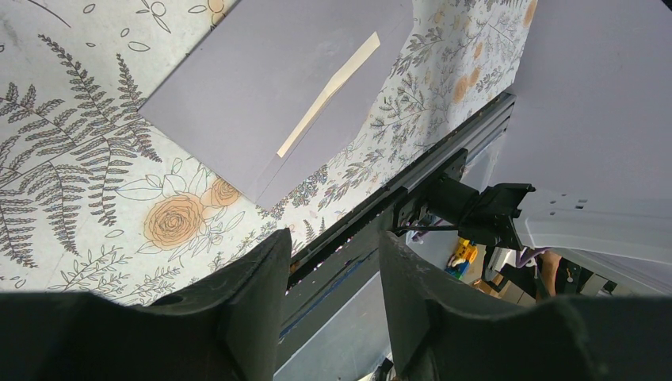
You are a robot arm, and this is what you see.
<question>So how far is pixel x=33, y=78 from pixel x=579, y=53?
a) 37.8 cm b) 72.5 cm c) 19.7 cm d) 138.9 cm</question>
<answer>b</answer>
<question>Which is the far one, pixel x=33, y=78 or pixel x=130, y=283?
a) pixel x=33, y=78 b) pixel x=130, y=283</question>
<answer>b</answer>
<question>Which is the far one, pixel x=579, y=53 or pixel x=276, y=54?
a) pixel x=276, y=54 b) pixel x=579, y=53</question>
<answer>b</answer>
